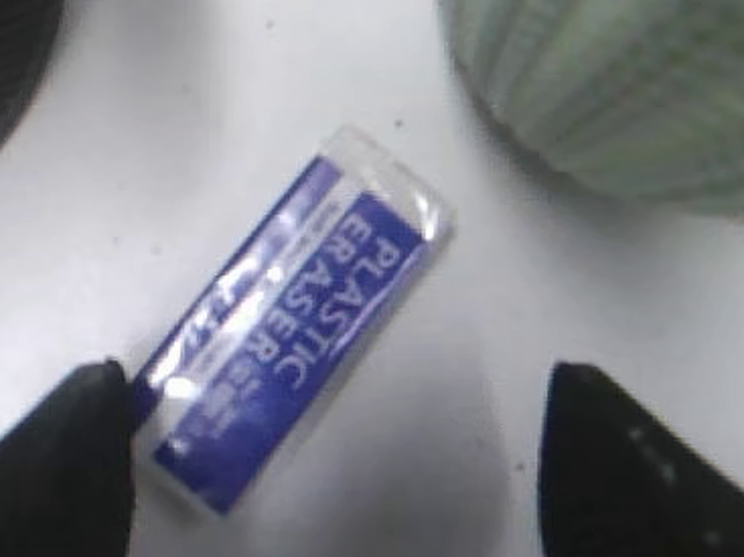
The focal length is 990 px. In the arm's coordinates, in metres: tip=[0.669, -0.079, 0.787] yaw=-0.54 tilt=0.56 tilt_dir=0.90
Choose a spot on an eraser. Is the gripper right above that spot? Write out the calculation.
Eraser: at (296, 314)
Going straight down, the gripper lands at: (321, 421)
Gap right in the image ≈ -0.004 m
Gap up in the image ≈ 0.014 m
Image right, in the arm's axes = (cos(yaw), sin(yaw)) = (cos(-0.54), sin(-0.54)) = (0.858, -0.514)
Image up, in the arm's axes = (-sin(yaw), cos(yaw)) = (0.514, 0.858)
Move = gap right · image right + gap up · image up = -0.004 · (0.858, -0.514) + 0.014 · (0.514, 0.858) = (0.004, 0.014) m
New position = tip + move = (0.669, -0.079) + (0.004, 0.014) = (0.673, -0.065) m
Distance to move = √(0.004² + 0.014²) = 0.015 m
Lined up (within 0.02 m)? 0.015 < 0.02, so yes
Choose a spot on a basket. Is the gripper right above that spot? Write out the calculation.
Basket: at (637, 23)
Going straight down, the gripper lands at: (321, 421)
Gap right in the image ≈ 0.013 m
Gap up in the image ≈ 0.030 m
Image right, in the arm's axes = (cos(yaw), sin(yaw)) = (cos(-0.54), sin(-0.54)) = (0.858, -0.514)
Image up, in the arm's axes = (-sin(yaw), cos(yaw)) = (0.514, 0.858)
Move = gap right · image right + gap up · image up = 0.013 · (0.858, -0.514) + 0.030 · (0.514, 0.858) = (0.027, 0.019) m
New position = tip + move = (0.669, -0.079) + (0.027, 0.019) = (0.696, -0.060) m
Distance to move = √(0.027² + 0.019²) = 0.033 m
Lined up (within 0.02 m)? 0.033 ≥ 0.02, so no
